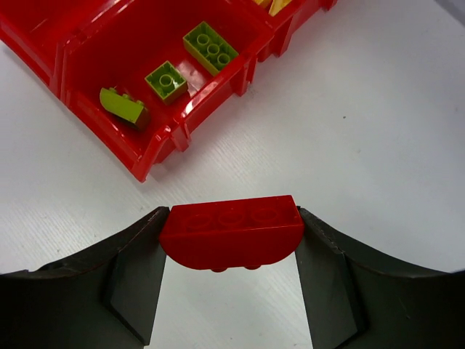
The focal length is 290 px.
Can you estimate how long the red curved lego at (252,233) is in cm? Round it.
6 cm
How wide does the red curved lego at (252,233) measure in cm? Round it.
3 cm
